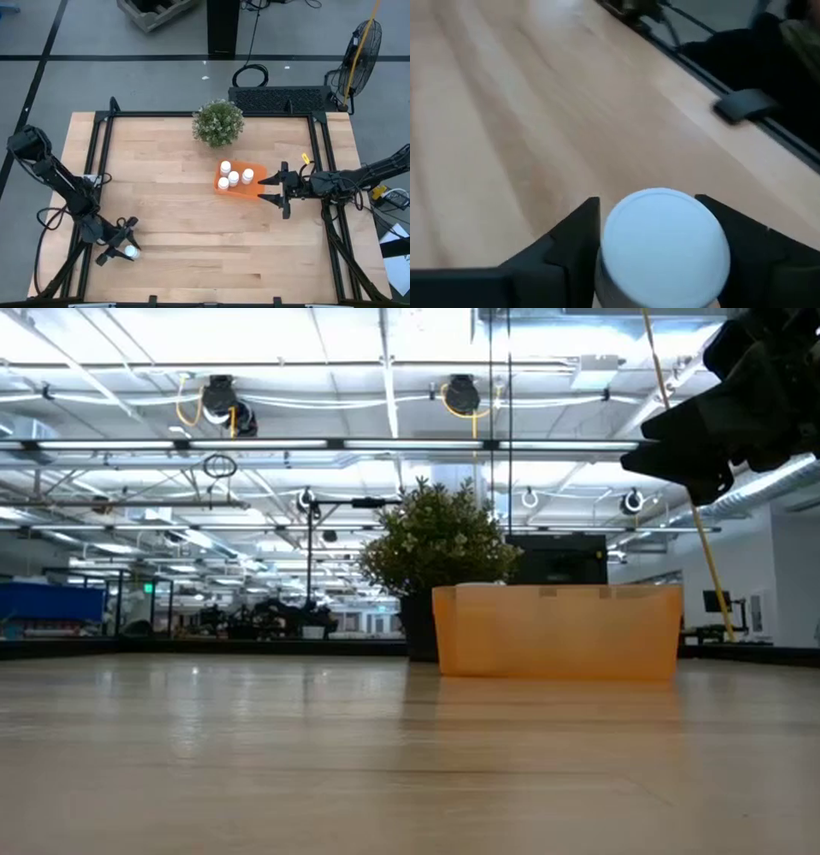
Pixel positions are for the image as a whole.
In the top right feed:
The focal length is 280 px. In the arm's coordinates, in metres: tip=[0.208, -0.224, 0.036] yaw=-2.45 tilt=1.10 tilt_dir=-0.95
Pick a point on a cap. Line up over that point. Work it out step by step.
Cap: at (665, 248)
Spot straight below the gripper: (624, 261)
Gap right in the picture ≈ -0.001 m
Gap up in the picture ≈ -0.029 m, ignoring height (the point only appears above the landing spot because of the viewpoint)
Picture right, in the arm's axes = (cos(yaw), sin(yaw)) = (cos(-2.45), sin(-2.45)) = (-0.770, -0.638)
Picture up, in the arm's axes = (-sin(yaw), cos(yaw)) = (0.638, -0.770)
Move = gap right · picture right + gap up · picture up = -0.001 · (-0.770, -0.638) + (-0.029) · (0.638, -0.770) = (-0.018, 0.023) m
Goal = tip + move = (0.208, -0.224) + (-0.018, 0.023) = (0.190, -0.201) m
Distance to move = √((-0.018)² + 0.023²) = 0.029 m
Lined up already (within 0.02 m)? 0.029 ≥ 0.02, so no
